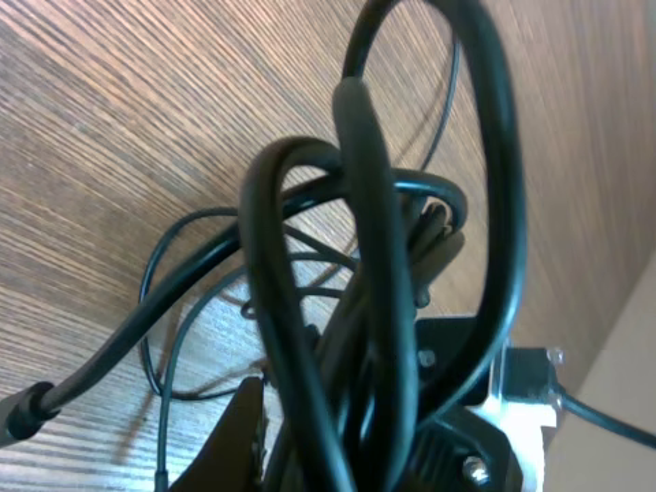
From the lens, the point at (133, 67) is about 6.5 inches away.
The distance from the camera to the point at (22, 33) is 5.5 inches.
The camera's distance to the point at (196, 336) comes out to 8.7 inches.
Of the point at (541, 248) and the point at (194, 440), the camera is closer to the point at (194, 440).
